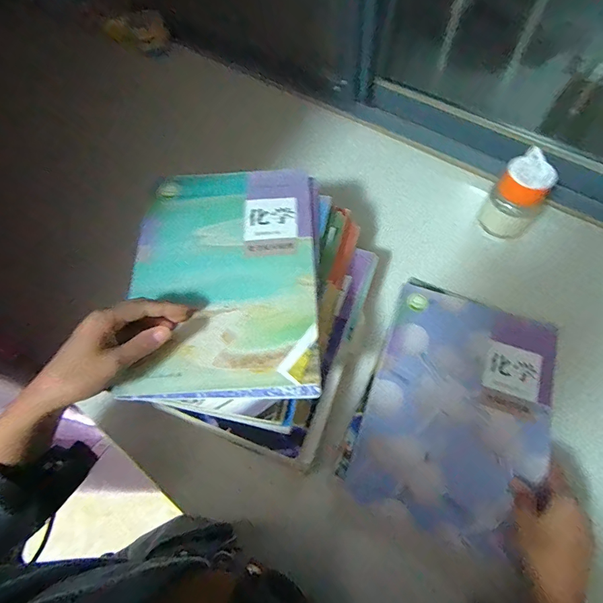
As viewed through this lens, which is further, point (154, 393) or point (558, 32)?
point (558, 32)

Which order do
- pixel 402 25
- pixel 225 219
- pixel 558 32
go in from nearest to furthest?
pixel 225 219 → pixel 558 32 → pixel 402 25

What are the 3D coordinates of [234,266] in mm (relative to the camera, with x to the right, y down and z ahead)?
(-79, -41, 447)

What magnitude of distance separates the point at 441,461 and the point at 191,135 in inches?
29.37

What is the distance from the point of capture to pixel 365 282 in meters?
0.529

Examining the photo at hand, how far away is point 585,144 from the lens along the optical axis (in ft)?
2.070

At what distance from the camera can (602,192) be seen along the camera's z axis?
614 mm

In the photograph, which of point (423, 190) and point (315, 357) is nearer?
point (315, 357)

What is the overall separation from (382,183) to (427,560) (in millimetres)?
602

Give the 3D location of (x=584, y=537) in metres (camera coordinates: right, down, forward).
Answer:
(0.266, 0.222, 0.356)

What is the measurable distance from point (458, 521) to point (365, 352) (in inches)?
8.71

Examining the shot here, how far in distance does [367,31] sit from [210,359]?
0.623 meters

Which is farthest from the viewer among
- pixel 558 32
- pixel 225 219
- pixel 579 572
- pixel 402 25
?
pixel 402 25

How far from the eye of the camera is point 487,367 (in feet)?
1.617

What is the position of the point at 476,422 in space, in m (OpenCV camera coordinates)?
(0.211, 0.146, 0.458)

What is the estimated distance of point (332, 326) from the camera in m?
0.489

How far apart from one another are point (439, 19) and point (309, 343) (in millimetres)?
604

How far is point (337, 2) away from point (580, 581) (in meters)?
0.808

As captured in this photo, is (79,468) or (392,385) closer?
(79,468)

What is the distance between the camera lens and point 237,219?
0.478 m

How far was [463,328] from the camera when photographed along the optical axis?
1.691 feet

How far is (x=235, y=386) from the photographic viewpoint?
382 mm

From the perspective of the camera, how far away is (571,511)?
1.214 feet
